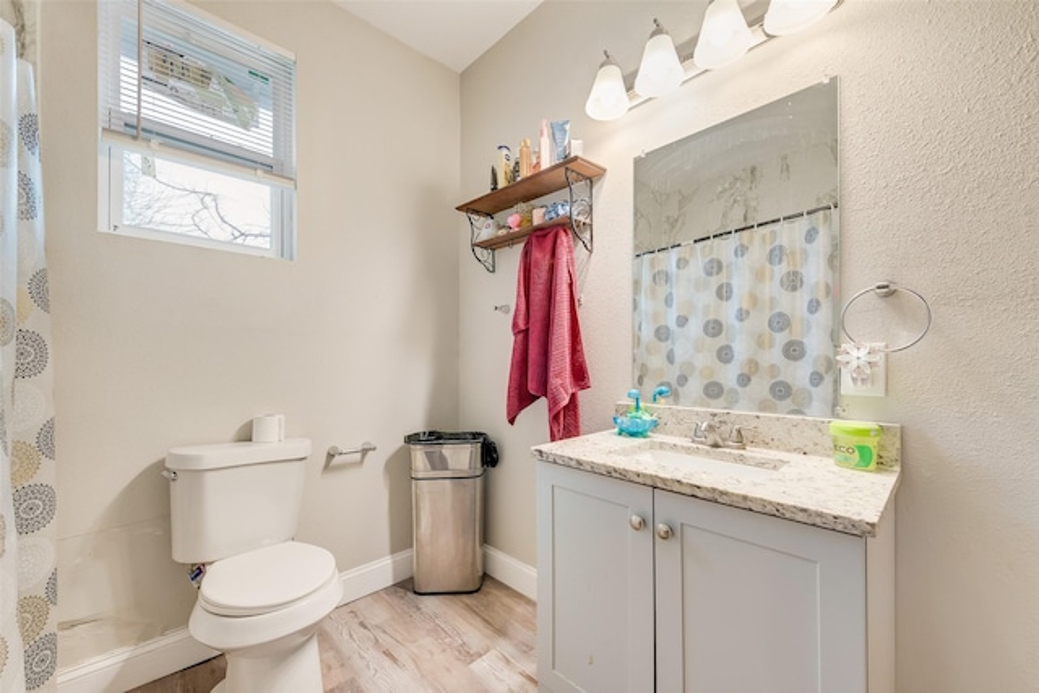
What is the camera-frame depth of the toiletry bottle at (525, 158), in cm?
179.4
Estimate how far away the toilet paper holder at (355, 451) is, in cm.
193.3
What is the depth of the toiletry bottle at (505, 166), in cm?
188.7
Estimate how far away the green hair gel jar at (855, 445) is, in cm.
102.8
